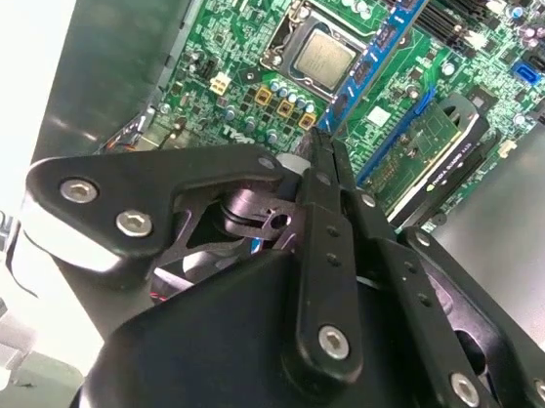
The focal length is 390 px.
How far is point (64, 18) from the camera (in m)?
0.13
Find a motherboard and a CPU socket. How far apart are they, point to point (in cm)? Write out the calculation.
Motherboard: pixel (289, 20), depth ~ 25.4 cm
CPU socket: pixel (313, 50), depth ~ 25.9 cm
Difference across the image ~ 2.4 cm
Depth difference = 25.9 - 25.4 = 0.5 cm
Straight-line distance = sqrt(difference across the image**2 + depth difference**2) = sqrt(2.4**2 + 0.5**2) = 2.5 cm
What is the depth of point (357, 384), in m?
0.07
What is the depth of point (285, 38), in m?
0.26
